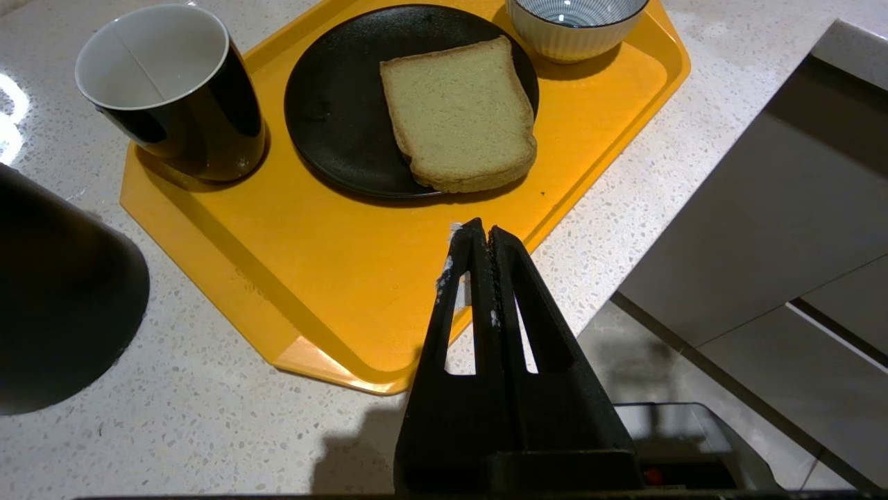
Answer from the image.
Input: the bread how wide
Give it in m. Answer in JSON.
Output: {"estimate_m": 0.105}
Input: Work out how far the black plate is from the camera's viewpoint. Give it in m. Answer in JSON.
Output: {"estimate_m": 0.365}
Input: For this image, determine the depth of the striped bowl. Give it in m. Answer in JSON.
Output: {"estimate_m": 0.338}
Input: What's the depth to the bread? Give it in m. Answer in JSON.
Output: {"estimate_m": 0.347}
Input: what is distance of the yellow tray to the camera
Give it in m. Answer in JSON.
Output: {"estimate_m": 0.318}
